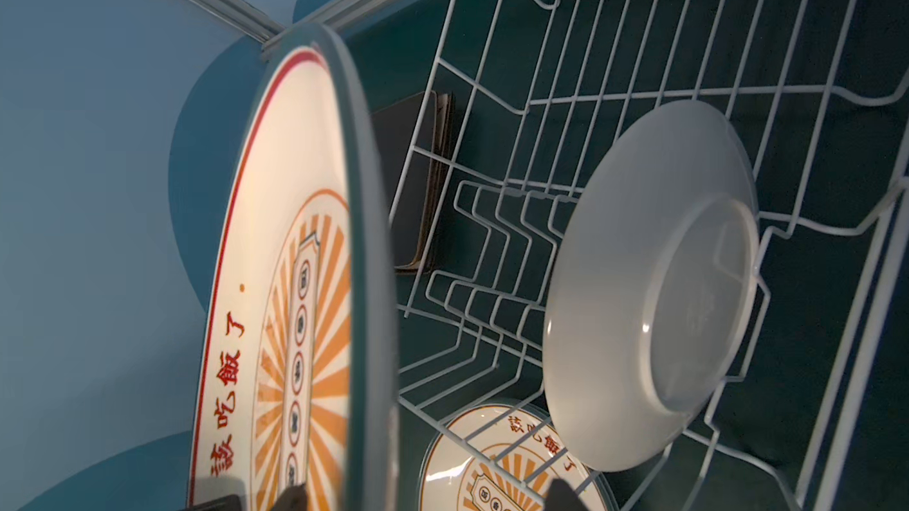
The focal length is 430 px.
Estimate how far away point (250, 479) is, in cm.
18.4
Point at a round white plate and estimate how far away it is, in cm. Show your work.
Pixel: (652, 275)
Edge pixels: (601, 469), (705, 103)
Size in the image = √((705 - 601)² + (469 - 103)²) = 380 px
Actual size ≈ 17.4 cm
Depth = focal length × actual size / size in the image = 430 × 17.4 / 380 = 19.7 cm
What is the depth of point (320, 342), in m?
0.131
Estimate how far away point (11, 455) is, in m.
0.606
